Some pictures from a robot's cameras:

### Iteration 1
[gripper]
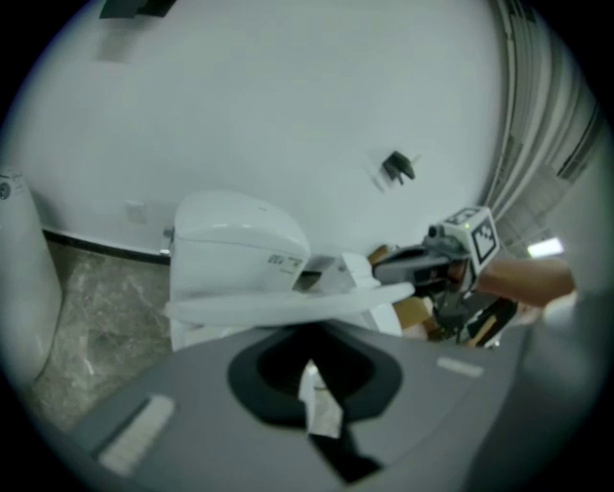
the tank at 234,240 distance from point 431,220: 2.017m
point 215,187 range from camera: 0.452m
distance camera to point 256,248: 0.348m
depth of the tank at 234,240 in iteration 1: 0.301m

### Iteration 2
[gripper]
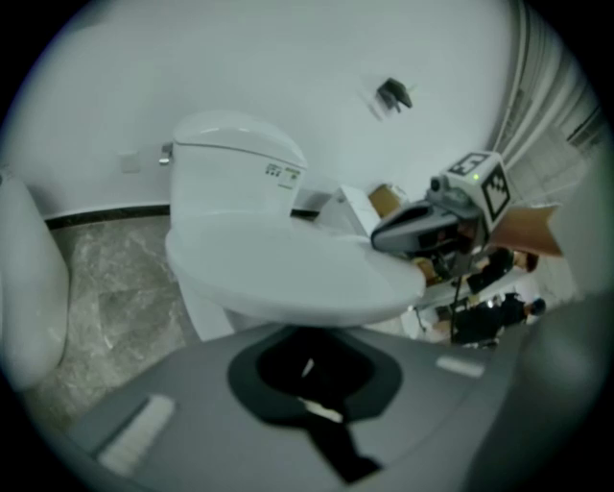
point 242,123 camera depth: 0.255m
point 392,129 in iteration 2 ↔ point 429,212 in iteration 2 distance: 0.962m

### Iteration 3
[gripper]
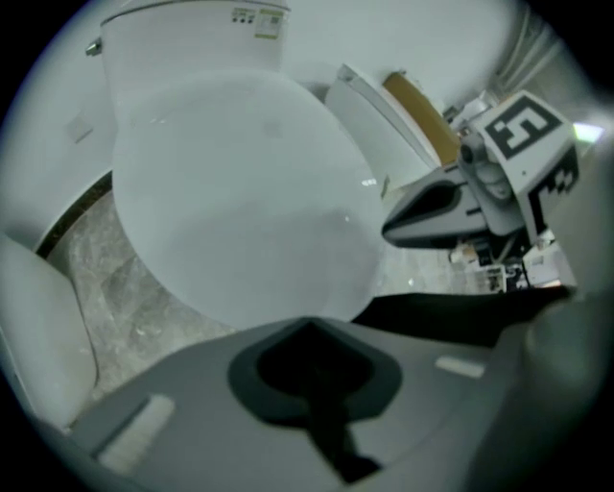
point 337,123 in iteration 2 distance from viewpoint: 0.574m
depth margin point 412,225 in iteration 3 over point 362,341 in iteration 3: 0.051m
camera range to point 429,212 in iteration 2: 0.146m
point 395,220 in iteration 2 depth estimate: 0.176m
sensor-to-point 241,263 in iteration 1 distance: 0.355m
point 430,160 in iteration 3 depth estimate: 0.454m
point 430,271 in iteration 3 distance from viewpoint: 1.110m
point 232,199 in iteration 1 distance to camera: 0.331m
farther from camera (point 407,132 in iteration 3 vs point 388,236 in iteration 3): point 407,132 in iteration 3
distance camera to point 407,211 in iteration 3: 0.129m
